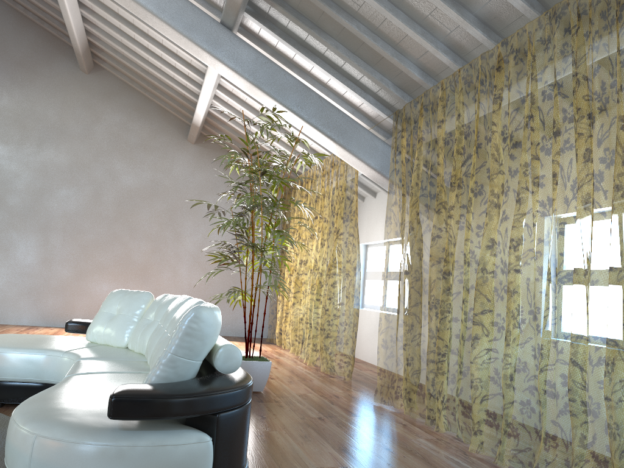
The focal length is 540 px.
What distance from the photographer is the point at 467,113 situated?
9436mm

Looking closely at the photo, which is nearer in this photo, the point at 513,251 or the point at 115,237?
the point at 115,237

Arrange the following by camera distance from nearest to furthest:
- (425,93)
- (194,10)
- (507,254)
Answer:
(194,10), (507,254), (425,93)

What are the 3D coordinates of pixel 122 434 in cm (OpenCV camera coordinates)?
(-63, 66, 179)

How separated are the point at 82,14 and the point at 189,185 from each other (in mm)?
3008

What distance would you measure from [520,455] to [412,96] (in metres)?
5.19

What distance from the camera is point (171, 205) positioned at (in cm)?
904

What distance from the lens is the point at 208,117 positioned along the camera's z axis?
820cm

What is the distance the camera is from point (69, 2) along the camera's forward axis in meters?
6.57

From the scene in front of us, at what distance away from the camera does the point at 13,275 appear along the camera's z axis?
8.28 meters

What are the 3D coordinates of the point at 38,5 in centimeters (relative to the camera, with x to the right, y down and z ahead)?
(-402, -336, 793)

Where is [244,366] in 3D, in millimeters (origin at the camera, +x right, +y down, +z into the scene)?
(-564, 1101, 4489)

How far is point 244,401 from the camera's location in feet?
6.90

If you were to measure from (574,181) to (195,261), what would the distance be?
19.7 ft

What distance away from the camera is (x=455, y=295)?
379 inches

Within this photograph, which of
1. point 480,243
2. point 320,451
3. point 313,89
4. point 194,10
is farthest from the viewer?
point 480,243

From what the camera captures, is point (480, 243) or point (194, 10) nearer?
point (194, 10)

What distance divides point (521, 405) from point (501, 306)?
148cm

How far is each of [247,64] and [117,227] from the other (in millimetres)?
4828

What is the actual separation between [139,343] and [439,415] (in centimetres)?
1164

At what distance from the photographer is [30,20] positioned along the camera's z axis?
28.3 ft

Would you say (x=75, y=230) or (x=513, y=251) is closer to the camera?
(x=75, y=230)

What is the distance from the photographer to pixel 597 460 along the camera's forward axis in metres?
6.66
